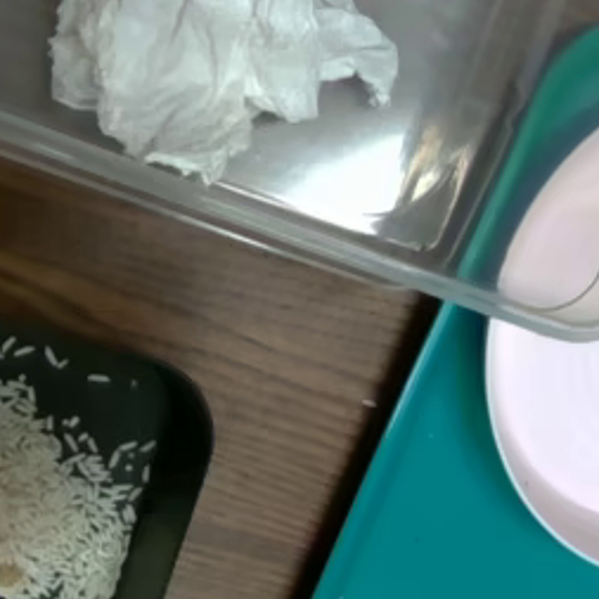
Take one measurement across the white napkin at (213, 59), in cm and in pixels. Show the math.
True size ≈ 10.1 cm
Endpoints: (53, 59), (396, 59)
Size in pixels = 396 − 53 = 343 px
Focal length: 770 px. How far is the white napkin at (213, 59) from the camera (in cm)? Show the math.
Distance = focal length × true size ÷ size in pixels = 770 × 10.1 ÷ 343 = 22.7 cm
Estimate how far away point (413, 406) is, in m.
0.28
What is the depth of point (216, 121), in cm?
21.1
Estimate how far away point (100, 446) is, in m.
0.26
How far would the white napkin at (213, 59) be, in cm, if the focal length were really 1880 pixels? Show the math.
Distance = focal length × true size ÷ size in pixels = 1880 × 10.1 ÷ 343 = 55.4 cm
